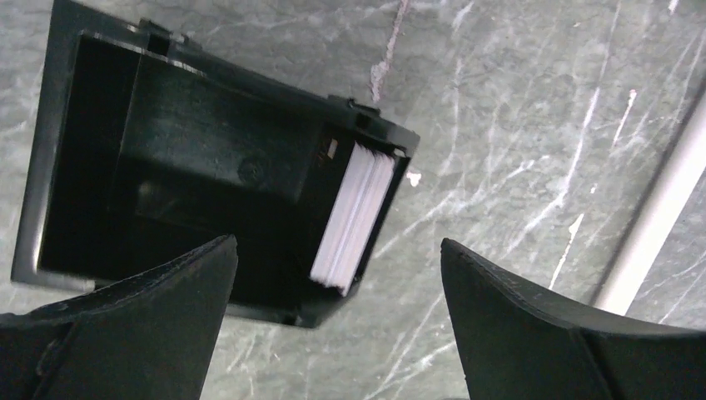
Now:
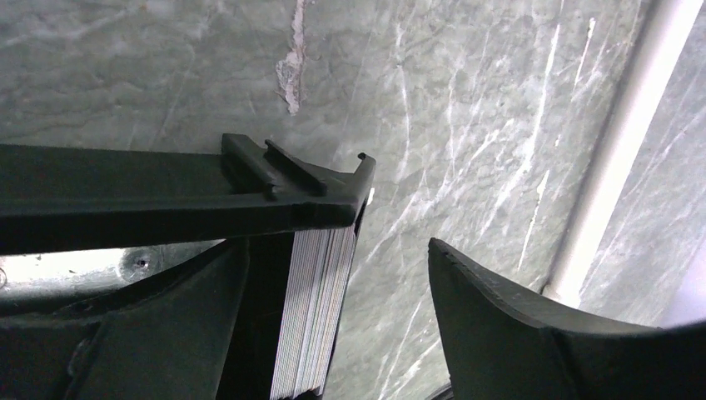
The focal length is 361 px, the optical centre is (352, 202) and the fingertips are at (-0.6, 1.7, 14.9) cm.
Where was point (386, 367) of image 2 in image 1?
[401, 346]
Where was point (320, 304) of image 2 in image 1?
[361, 208]
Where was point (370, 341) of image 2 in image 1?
[391, 311]
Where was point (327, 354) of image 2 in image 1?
[356, 261]
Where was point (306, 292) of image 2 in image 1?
[355, 192]
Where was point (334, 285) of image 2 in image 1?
[373, 200]
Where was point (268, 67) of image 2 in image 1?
[366, 68]
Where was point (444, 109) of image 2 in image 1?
[486, 129]
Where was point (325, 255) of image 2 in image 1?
[370, 174]
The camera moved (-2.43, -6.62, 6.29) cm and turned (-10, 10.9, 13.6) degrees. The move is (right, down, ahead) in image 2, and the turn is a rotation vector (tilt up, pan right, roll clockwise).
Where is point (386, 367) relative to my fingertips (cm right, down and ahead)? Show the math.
In image 1: (401, 346)
Lens distortion: small
Corrected for the turn = (401, 346) rotated by (10, -10.9, -13.6) degrees = (355, 269)
Shift in y = 269 - 367 = -98 px
Pixels from centre = 269 - 202 = 67 px
Depth = (focal length × move down - pixels from centre × move ahead) / shift = (361 × (-6.62) - 67 × 6.29) / (-98) = (-2389.82 - 421.43) / (-98) = -2811.25 / (-98) = 28.7 cm
Right of the camera ≈ 2.8 cm
Down from the camera ≈ 13.3 cm
From the fingertips = (right, down, depth) - fingertips = (2.8, 13.3, 28.7) - (-0.6, 1.7, 14.9) = (3.4, 11.6, 13.8) cm
Between the fingers? no
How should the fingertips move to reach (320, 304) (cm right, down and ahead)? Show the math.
In image 1: (361, 208)
Lens distortion: small
Corrected for the turn = (361, 208) rotated by (10, -10.9, -13.6) degrees = (286, 151)
Shift in y = 151 - 304 = -153 px
Pixels from centre = 151 - 202 = -51 px
Depth = (focal length × move down - pixels from centre × move ahead) / shift = (361 × (-6.62) - (-51) × 6.29) / (-153) = (-2389.82 - (-320.79)) / (-153) = -2069.03 / (-153) = 13.5 cm
Right of the camera = (x - centre x) × depth / focal length = (320 - 352) × 13.5 / 361 = -1.2 cm
Down from the camera = (y - centre y) × depth / focal length = (304 - 202) × 13.5 / 361 = 3.8 cm
From the fingertips = (right, down, depth) - fingertips = (-1.2, 3.8, 13.5) - (-0.6, 1.7, 14.9) = (-0.6, 2.1, -1.4) cm
Between the fingers? maybe
